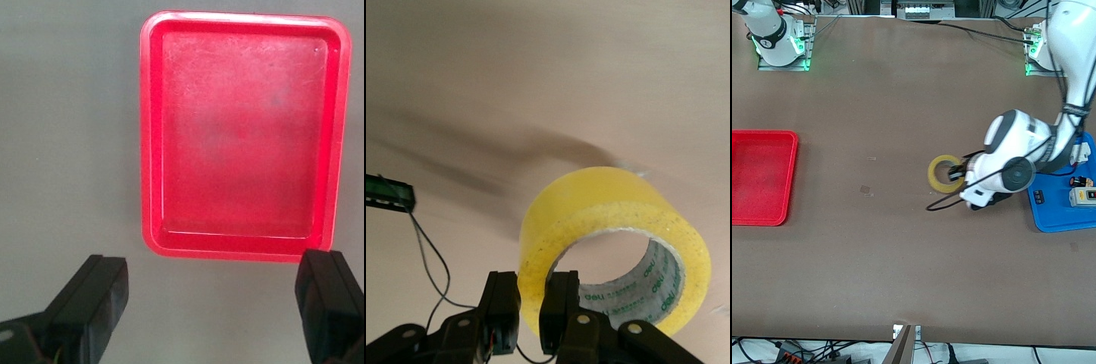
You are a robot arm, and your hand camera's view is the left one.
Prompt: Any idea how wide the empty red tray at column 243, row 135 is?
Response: approximately 0.264 m

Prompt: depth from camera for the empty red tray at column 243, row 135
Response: approximately 0.539 m

